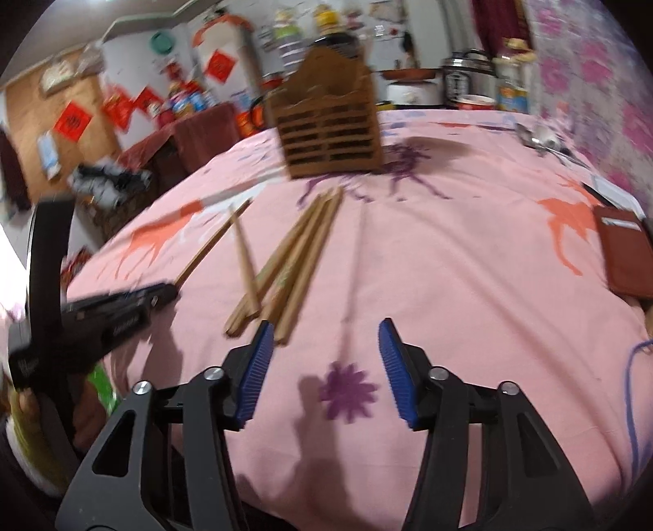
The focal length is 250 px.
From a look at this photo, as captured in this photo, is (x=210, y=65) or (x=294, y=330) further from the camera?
(x=210, y=65)

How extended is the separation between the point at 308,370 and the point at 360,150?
279mm

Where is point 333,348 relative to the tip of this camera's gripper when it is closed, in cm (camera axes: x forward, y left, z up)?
(1.0, -0.3, -1.4)

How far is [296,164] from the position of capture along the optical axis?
1.148ft

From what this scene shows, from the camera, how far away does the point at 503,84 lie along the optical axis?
0.49 metres

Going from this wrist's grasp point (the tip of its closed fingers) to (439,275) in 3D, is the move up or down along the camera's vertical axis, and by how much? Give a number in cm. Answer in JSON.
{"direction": "up", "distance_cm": 2.7}

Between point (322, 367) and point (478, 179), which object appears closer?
point (322, 367)

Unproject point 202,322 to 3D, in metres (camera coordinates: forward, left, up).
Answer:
(0.177, 0.098, -0.049)

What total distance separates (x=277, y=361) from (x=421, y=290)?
0.10 m

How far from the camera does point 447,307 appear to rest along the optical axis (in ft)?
0.46

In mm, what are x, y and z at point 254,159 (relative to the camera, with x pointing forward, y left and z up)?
(522, 164, 231)

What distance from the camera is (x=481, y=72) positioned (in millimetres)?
586

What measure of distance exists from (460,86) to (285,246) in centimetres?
91.1

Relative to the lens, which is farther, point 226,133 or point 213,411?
point 226,133

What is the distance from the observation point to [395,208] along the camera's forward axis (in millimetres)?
239

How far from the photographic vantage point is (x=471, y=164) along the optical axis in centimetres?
28.5

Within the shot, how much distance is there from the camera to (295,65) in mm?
1731

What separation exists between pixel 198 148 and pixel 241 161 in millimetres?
1450

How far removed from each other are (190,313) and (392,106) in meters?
0.81

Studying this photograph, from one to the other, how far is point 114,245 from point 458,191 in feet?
1.88

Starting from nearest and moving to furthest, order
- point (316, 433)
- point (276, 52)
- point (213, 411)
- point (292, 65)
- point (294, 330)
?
point (213, 411), point (316, 433), point (294, 330), point (292, 65), point (276, 52)

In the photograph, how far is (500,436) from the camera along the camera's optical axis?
0.05 metres

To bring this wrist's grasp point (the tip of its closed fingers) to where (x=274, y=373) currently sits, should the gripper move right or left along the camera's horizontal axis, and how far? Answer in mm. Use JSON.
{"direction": "left", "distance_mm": 32}

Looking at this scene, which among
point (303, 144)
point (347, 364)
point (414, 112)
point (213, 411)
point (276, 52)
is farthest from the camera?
point (276, 52)

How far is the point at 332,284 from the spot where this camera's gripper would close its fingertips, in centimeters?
5.5

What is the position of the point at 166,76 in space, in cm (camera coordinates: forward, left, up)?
(188.6, 189.3, 218.0)

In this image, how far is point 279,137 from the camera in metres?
0.33
